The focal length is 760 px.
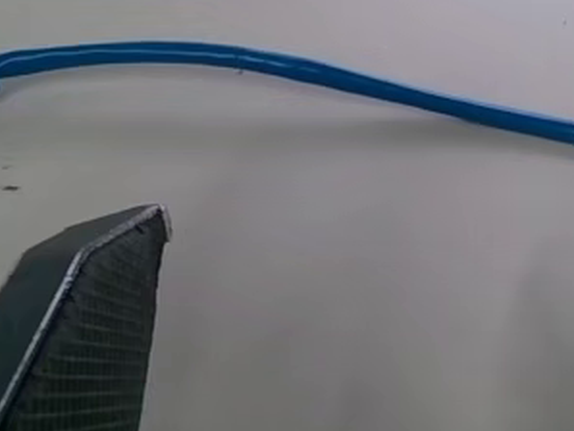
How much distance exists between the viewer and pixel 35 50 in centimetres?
14.8

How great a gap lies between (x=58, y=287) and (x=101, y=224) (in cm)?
1.7

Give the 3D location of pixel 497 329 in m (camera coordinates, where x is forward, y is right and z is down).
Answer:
(0.126, 0.035, 0.019)

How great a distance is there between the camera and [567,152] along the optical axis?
15.5cm

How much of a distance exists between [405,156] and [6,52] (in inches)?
3.15

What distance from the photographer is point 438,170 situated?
0.149 meters

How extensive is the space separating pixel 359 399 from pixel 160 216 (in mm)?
44

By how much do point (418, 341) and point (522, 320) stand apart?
0.062 ft

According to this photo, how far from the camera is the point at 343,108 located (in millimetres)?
158

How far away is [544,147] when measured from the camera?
156 millimetres

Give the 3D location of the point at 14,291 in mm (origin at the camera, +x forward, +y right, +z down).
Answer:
(73, -26, 7)

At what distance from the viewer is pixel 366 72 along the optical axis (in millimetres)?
164

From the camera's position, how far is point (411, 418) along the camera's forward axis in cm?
11.6

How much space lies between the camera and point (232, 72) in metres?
0.160

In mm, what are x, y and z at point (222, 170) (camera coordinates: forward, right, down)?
(142, -12, -8)

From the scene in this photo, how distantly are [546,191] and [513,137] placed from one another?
0.051 ft

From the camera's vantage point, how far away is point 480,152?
15.3 cm
